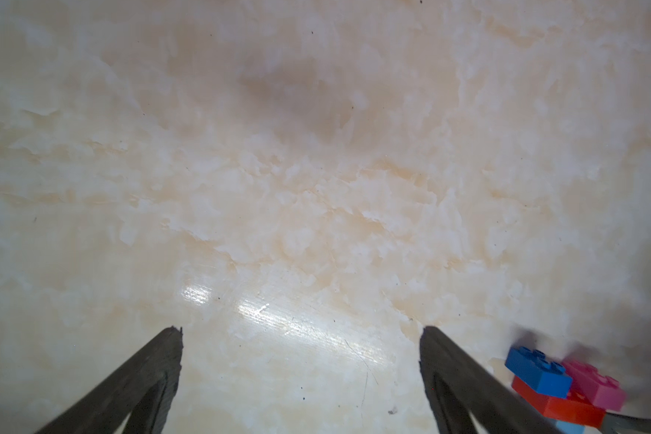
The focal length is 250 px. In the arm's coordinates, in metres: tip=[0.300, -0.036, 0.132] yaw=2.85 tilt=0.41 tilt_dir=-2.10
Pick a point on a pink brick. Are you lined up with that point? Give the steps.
Pink brick: at (590, 388)
Going straight down, the gripper lands at: (282, 256)
Offset right in the image ~ 0.280 m
Offset up in the image ~ -0.116 m
Image right, in the arm's axes = (cos(yaw), sin(yaw)) = (cos(2.85), sin(2.85)) = (-0.958, 0.287)
Image up, in the arm's axes = (-sin(yaw), cos(yaw)) = (-0.287, -0.958)
Move = offset right * image right + offset up * image up = 0.280 * (-0.958, 0.287) + (-0.116) * (-0.287, -0.958) = (-0.235, 0.191) m
Goal = tip + move = (0.300, -0.036) + (-0.235, 0.191) = (0.065, 0.155) m
Distance to move = sqrt((-0.235)**2 + 0.191**2) = 0.303 m
Lined up (within 0.02 m)? 0.303 >= 0.02, so no
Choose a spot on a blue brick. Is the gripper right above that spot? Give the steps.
Blue brick: at (543, 374)
Going straight down, the gripper lands at: (282, 256)
Offset right in the image ~ 0.229 m
Offset up in the image ~ -0.098 m
Image right, in the arm's axes = (cos(yaw), sin(yaw)) = (cos(2.85), sin(2.85)) = (-0.958, 0.287)
Image up, in the arm's axes = (-sin(yaw), cos(yaw)) = (-0.287, -0.958)
Move = offset right * image right + offset up * image up = 0.229 * (-0.958, 0.287) + (-0.098) * (-0.287, -0.958) = (-0.191, 0.160) m
Goal = tip + move = (0.300, -0.036) + (-0.191, 0.160) = (0.109, 0.124) m
Distance to move = sqrt((-0.191)**2 + 0.160**2) = 0.249 m
Lined up (within 0.02 m)? 0.249 >= 0.02, so no
